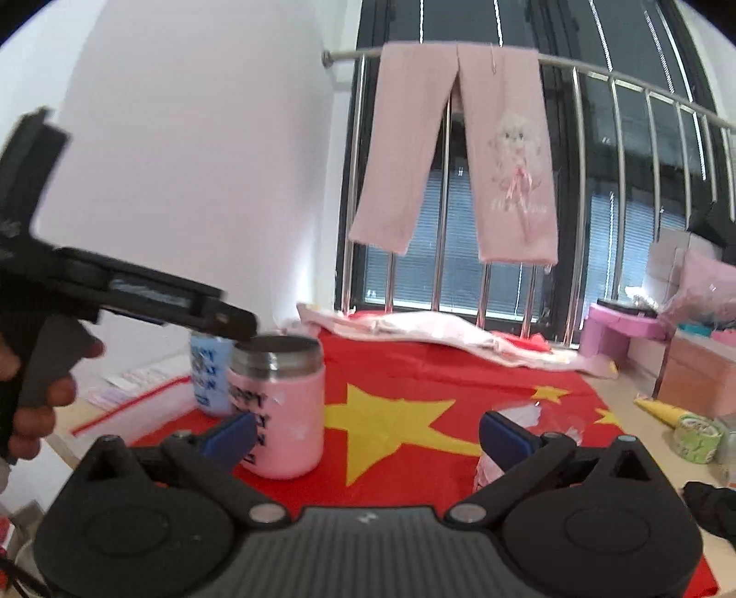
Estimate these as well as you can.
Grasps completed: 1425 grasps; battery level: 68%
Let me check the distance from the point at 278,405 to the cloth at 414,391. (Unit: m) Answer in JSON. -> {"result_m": 0.299}
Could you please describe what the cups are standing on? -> They are on a surface covered with a red cloth that has yellow stars on it.
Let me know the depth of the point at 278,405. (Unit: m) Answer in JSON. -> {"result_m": 0.235}
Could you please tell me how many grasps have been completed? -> So far, 1425 grasps have been completed.
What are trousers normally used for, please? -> Wearing on the legs.
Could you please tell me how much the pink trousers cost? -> Sorry, the photo can't tell me that.
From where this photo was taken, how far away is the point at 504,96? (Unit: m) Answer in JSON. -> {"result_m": 0.717}
